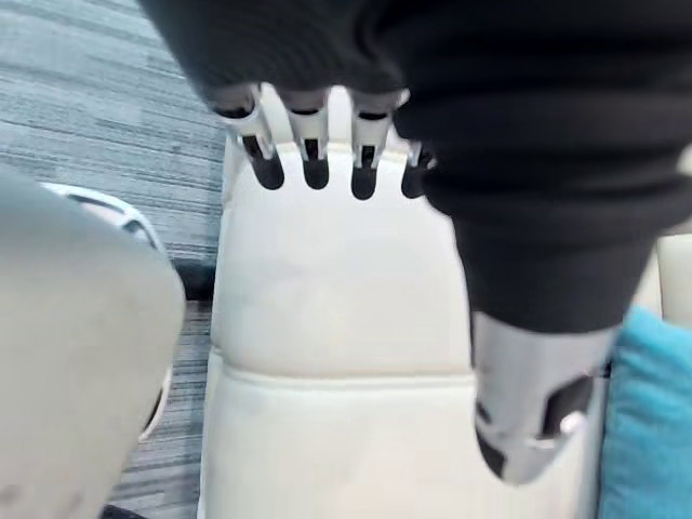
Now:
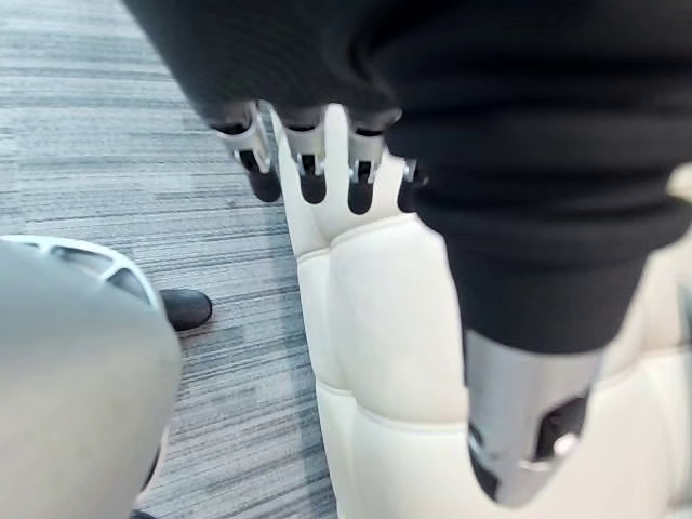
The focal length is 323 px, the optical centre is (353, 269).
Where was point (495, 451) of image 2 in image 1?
on the gripper
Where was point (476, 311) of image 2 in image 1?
on the gripper
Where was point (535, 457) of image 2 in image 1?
on the gripper
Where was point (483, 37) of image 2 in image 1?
on the gripper
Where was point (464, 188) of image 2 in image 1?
on the gripper
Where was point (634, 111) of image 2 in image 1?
on the gripper
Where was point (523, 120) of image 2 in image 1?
on the gripper
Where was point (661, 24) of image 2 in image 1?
on the gripper
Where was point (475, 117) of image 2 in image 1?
on the gripper
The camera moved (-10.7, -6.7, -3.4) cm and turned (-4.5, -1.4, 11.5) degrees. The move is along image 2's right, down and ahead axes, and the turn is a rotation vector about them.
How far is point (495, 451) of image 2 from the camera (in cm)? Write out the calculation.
In image 1: it moves with the camera, so can't triangulate
Depth ≈ 7.2 cm
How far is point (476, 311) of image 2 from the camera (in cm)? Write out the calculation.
In image 1: it moves with the camera, so can't triangulate
Depth ≈ 6.1 cm
